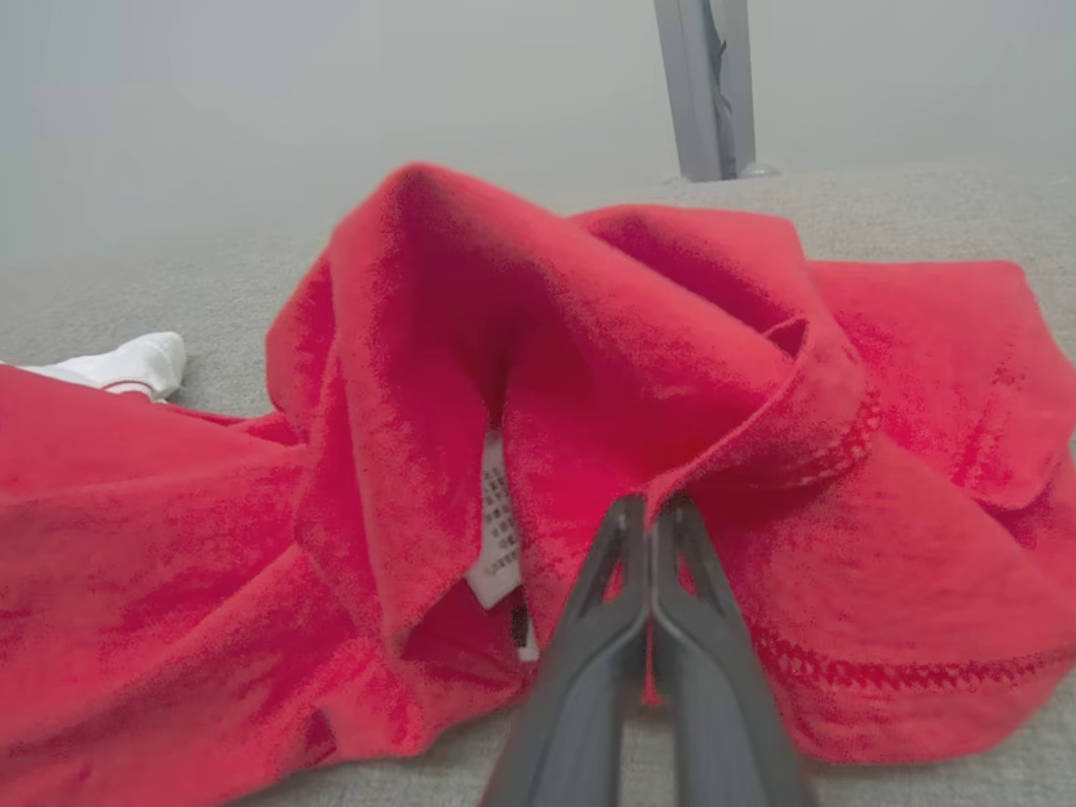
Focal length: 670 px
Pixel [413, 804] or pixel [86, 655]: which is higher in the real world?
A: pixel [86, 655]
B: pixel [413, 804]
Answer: A
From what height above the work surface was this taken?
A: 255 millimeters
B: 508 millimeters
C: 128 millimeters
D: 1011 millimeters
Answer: C
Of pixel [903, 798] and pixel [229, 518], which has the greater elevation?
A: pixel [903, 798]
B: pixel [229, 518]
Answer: B
